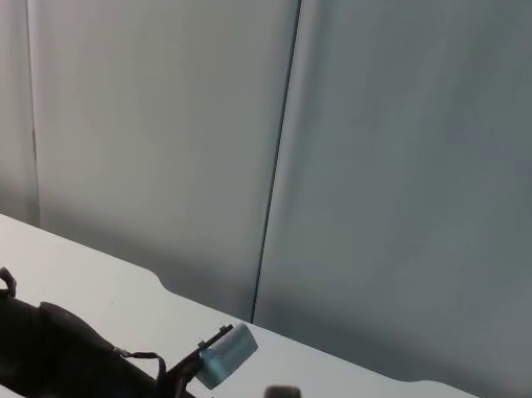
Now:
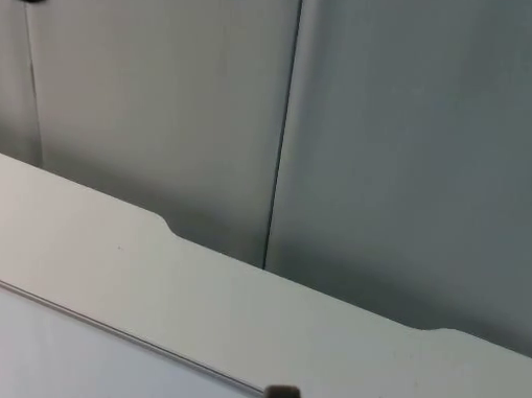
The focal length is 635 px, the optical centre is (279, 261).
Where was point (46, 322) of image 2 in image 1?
hidden
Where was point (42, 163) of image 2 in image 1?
[38, 223]
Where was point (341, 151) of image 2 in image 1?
[324, 210]
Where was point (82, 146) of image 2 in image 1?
[78, 206]
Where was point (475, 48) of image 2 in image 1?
[445, 117]
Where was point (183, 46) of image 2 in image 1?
[177, 114]
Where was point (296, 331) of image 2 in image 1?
[282, 382]
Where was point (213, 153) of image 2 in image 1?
[204, 211]
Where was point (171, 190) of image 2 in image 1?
[163, 247]
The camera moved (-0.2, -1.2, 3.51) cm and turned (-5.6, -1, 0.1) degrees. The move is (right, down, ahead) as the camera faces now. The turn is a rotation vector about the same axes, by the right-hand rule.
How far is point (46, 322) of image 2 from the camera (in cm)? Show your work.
Match in image 1: hidden, so can't triangulate
Depth: about 68.2 cm
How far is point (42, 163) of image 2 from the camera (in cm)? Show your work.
Match in image 1: (38, 223)
Lens distortion: small
With the camera's turn undone = (38, 223) rotated by (5.6, 1, -0.1) degrees = (48, 161)
Shift in x = 48 - 42 = 6 px, too small to triangulate
Depth: about 100.3 cm
